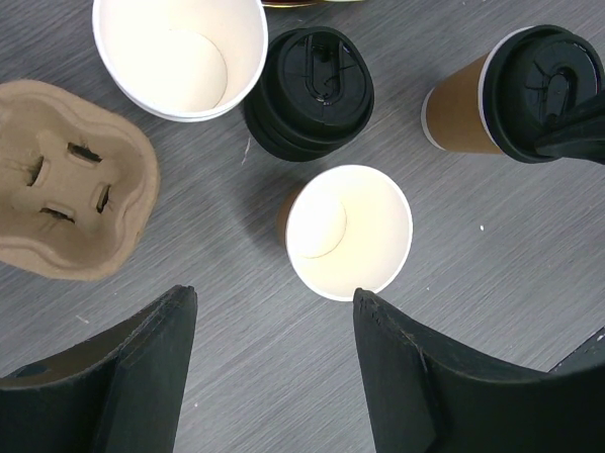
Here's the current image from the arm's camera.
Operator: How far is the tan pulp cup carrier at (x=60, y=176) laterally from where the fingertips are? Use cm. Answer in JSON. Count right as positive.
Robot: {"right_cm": -14.4}
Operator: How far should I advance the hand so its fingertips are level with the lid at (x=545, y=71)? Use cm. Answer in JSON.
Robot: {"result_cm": 15.8}
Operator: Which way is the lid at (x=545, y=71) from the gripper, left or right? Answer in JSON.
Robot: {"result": "right"}
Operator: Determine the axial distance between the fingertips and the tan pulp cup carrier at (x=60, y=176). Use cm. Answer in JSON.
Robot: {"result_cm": 12.4}
